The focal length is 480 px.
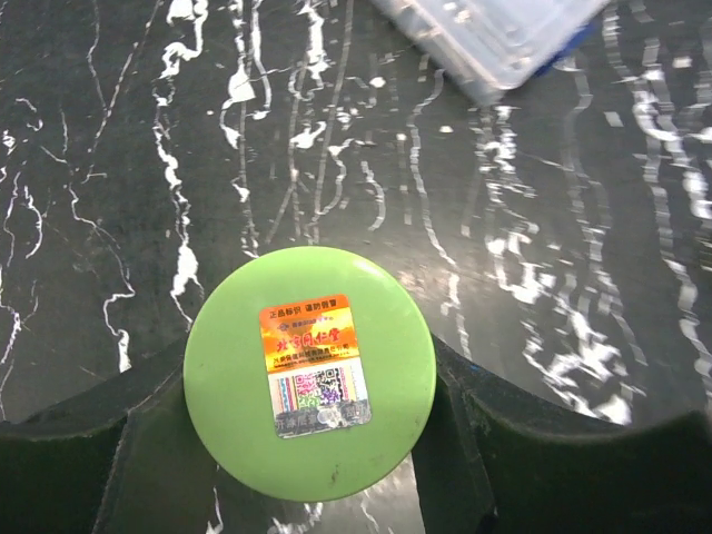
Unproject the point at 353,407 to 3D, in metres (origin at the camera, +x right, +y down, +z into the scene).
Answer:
(-0.001, 0.029, 0.098)

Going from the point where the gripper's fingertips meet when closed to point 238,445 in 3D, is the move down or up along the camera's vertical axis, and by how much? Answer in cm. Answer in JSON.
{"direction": "down", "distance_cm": 1.7}

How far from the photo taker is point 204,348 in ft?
0.324

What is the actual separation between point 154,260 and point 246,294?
0.586ft

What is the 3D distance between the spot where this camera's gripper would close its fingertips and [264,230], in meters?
0.129

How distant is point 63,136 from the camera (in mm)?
260

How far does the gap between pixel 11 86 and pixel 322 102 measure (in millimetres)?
179

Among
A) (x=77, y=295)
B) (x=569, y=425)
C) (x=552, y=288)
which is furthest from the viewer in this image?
(x=552, y=288)

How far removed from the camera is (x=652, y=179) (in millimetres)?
295

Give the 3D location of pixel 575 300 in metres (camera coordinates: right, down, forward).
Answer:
(0.124, 0.019, 0.280)

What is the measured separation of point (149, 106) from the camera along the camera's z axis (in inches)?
10.55

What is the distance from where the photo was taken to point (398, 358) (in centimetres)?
10.0

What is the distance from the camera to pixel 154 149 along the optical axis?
0.265 meters

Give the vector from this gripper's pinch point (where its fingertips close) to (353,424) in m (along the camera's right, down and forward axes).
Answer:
(0.013, 0.013, -0.051)

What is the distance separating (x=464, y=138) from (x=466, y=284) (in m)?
0.085

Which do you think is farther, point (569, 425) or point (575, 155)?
point (575, 155)

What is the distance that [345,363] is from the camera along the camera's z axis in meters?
0.100

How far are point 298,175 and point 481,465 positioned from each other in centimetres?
21.9

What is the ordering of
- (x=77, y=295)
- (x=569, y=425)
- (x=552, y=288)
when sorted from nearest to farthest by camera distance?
(x=569, y=425) < (x=77, y=295) < (x=552, y=288)

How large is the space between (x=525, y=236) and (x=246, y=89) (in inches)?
7.15

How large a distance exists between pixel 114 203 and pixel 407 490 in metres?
0.224

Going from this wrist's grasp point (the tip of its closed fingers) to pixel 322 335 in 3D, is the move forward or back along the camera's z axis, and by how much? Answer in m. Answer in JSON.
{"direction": "back", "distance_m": 0.048}

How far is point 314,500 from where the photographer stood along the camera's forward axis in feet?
0.316

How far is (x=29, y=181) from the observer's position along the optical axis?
25.5 centimetres

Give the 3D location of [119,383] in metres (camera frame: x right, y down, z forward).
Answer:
(-0.046, 0.023, 0.090)
